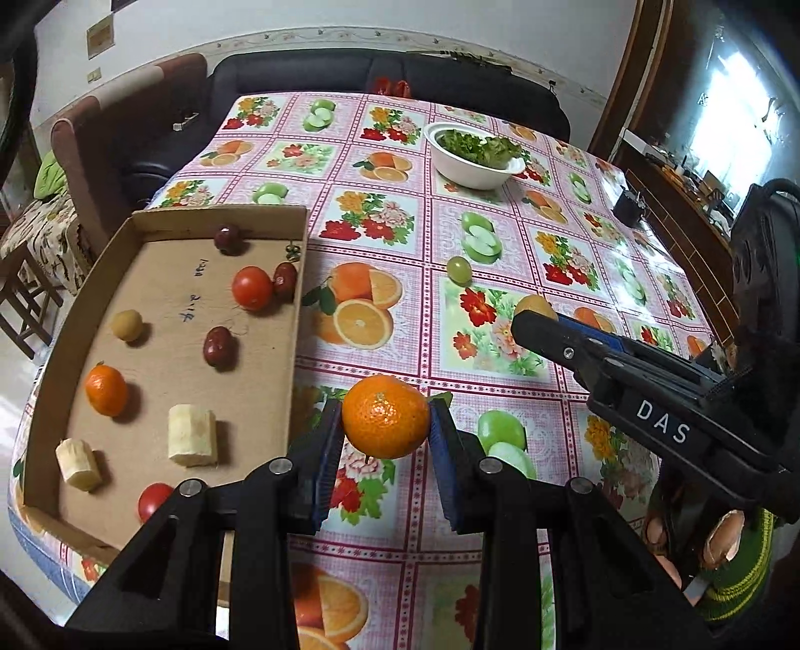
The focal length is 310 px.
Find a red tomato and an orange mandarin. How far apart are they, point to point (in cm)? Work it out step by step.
Red tomato: pixel (152, 501), depth ≈ 11.1 cm
Orange mandarin: pixel (385, 424), depth ≈ 10.2 cm
Gap across the image ≈ 14.0 cm
Depth gap = 11.1 − 10.2 = 0.9 cm
Straight-line distance = √(gap across the image² + depth gap²) = √(14.0² + 0.9²) = 14.0 cm
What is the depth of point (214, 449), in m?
0.149
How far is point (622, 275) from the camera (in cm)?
33.8
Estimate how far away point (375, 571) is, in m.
0.138
